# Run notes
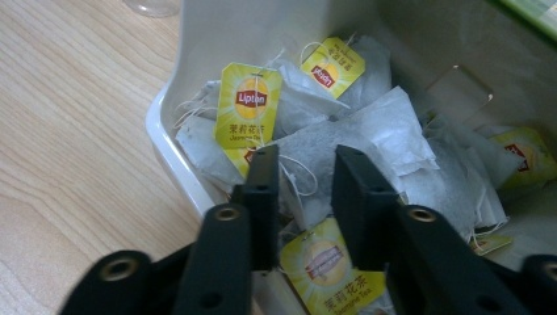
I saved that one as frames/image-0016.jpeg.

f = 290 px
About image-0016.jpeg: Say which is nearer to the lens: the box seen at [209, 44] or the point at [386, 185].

point at [386, 185]

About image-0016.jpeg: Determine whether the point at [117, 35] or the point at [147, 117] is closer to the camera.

point at [147, 117]

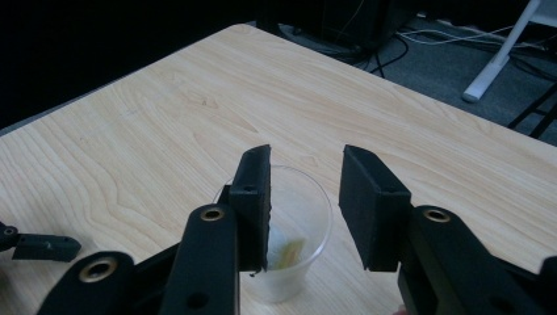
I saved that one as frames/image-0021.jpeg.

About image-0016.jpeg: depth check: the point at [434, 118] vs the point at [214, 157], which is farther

point at [434, 118]

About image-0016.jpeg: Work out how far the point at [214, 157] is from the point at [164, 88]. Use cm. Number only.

3.2

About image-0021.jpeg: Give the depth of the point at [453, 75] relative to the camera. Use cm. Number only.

144.4

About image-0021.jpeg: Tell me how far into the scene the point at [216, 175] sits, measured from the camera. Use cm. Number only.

30.0

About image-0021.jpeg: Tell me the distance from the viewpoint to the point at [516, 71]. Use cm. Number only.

146.1

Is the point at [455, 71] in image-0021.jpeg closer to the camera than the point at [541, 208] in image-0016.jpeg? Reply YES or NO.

NO

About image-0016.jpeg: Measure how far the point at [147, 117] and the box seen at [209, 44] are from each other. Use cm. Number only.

3.7

